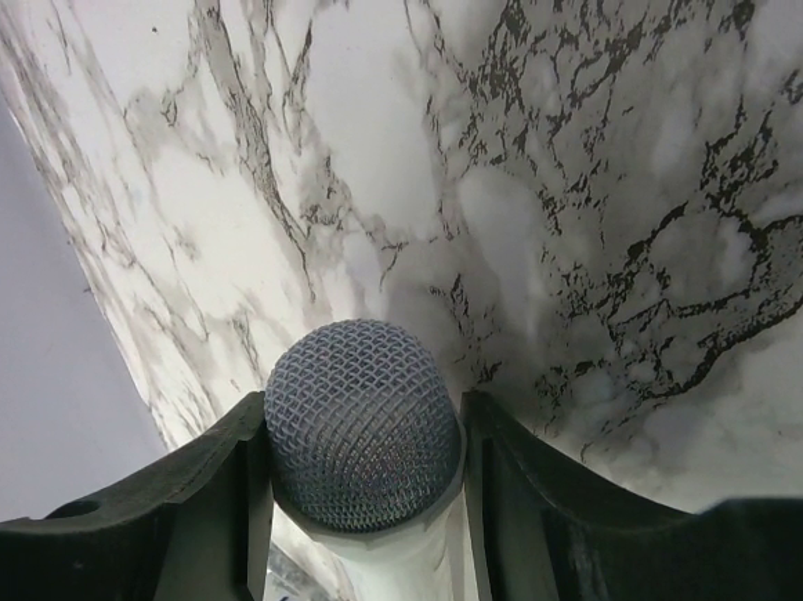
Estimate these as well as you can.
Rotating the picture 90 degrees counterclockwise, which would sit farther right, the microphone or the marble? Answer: The microphone
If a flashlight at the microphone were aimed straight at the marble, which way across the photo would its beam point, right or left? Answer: Right
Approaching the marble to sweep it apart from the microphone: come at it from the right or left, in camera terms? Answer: Left
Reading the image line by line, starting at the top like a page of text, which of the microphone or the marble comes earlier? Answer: The marble
